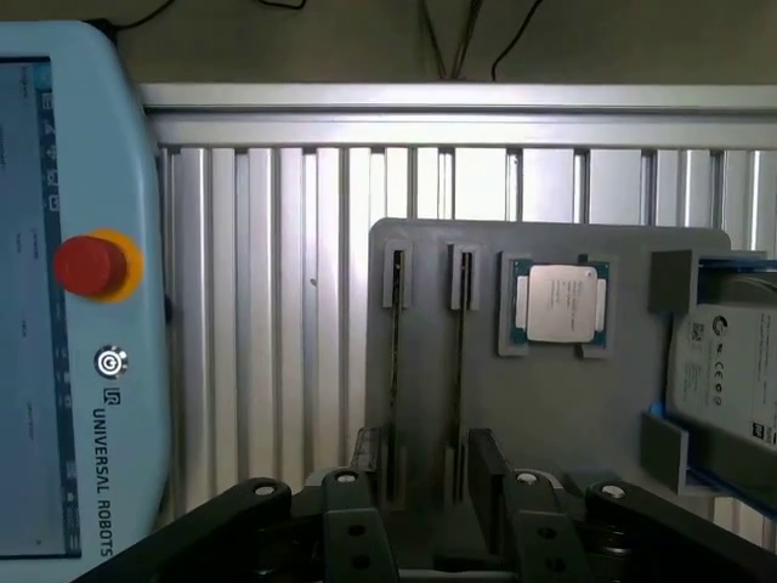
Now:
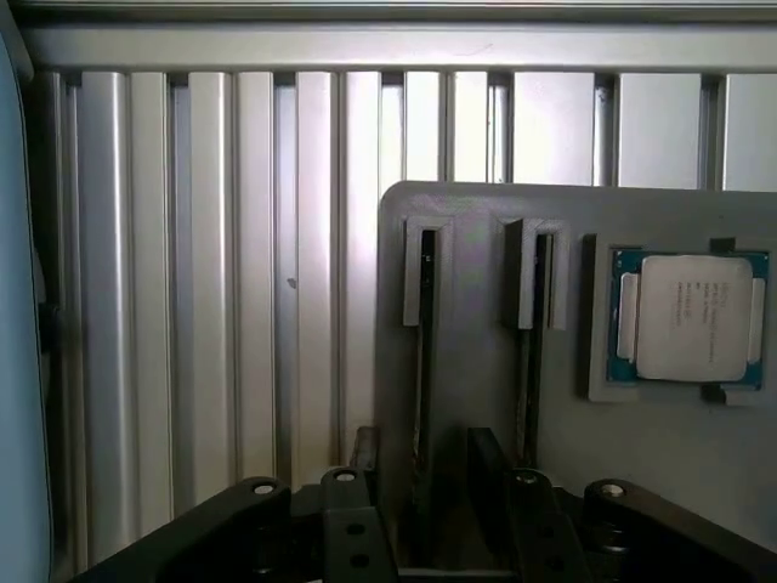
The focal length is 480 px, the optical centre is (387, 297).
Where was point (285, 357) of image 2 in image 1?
[309, 330]
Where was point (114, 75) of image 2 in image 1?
[201, 150]
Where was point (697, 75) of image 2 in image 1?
[571, 150]
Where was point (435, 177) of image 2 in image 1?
[405, 215]
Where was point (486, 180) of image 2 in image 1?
[437, 217]
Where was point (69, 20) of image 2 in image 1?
[173, 116]
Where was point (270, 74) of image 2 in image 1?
[300, 149]
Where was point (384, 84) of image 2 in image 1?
[372, 155]
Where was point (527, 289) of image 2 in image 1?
[456, 285]
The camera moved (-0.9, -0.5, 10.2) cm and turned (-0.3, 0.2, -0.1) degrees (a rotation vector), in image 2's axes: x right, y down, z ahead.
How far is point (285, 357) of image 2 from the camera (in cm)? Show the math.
Same point in image 1: (309, 330)
Lens distortion: small
Without the rotation = (309, 330) rotated by (0.3, -0.2, 0.1) degrees = (307, 327)
Parallax in y = 327 − 357 = -30 px
Pixels from centre = 327 − 297 = 30 px
Depth = (focal length × move down − pixels from centre × move ahead) ÷ parallax = (480 × (-0.5) − 30 × 10.2) ÷ (-30) = (-240 − 306) ÷ (-30) = -546 ÷ (-30) = 18.2 cm
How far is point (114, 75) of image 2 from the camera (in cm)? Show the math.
Same point in image 1: (201, 150)
Lens distortion: small
Without the rotation = (201, 150) rotated by (0.3, -0.2, 0.1) degrees = (199, 147)
Parallax in x = 199 − 114 = 85 px
Pixels from centre = 199 − 387 = -188 px
Depth = (focal length × move right − pixels from centre × move ahead) ÷ parallax = (480 × (-0.9) − (-188) × 10.2) ÷ 85 = (-432 − (-1917.6)) ÷ 85 = 1485.6 ÷ 85 = 17.5 cm
